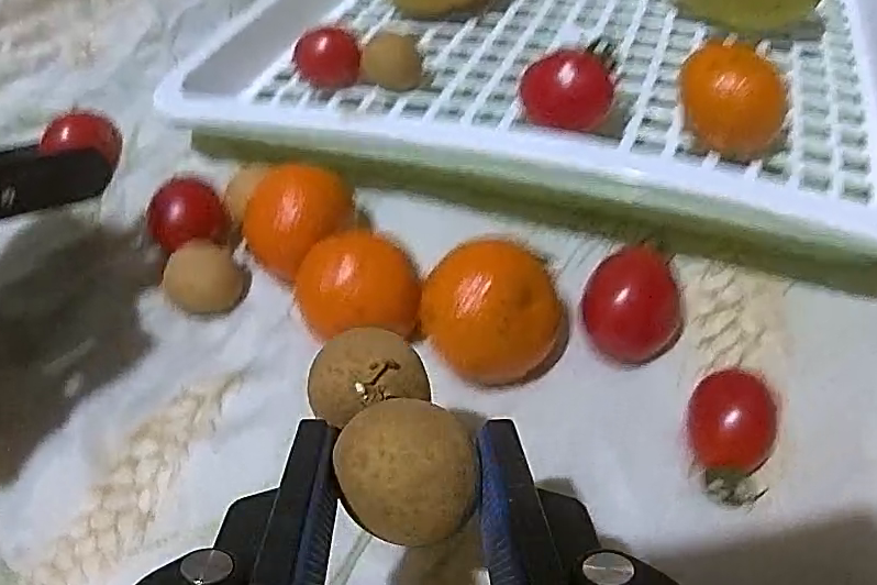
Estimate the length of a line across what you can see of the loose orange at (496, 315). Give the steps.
Actual span ≈ 4.0 cm
Opposite edges: (450, 252), (538, 373)
Apparent span = √((538 − 450)² + (373 − 252)²) = 150 px
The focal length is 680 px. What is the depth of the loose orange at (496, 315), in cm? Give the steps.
Distance from the camera = focal length × actual span ÷ apparent span = 680 × 4.0 ÷ 150 = 18.1 cm
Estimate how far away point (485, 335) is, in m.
0.171
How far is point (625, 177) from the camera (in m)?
0.181
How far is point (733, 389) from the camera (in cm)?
14.9
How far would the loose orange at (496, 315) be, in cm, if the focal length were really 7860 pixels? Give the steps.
Distance from the camera = focal length × actual span ÷ apparent span = 7860 × 4.0 ÷ 150 = 209.6 cm
